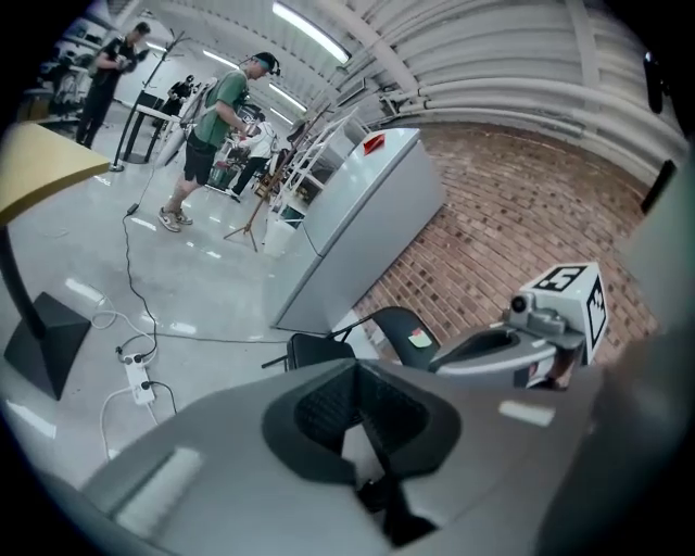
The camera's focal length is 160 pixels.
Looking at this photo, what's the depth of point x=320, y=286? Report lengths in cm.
103.9cm.

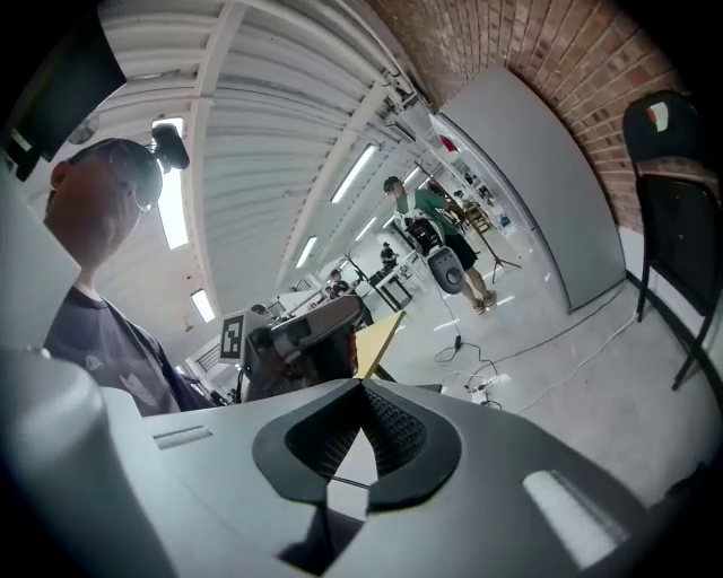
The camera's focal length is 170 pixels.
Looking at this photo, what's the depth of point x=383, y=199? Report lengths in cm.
419.6cm.

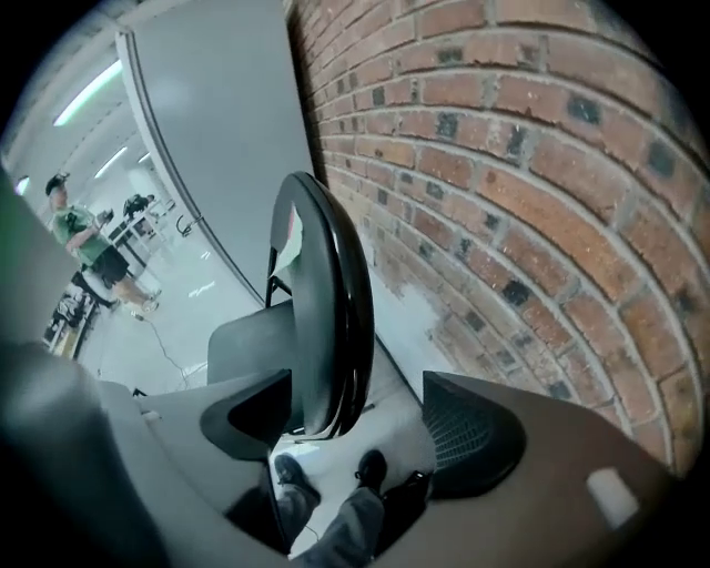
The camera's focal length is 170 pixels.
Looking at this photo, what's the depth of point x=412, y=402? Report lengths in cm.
64.4cm.

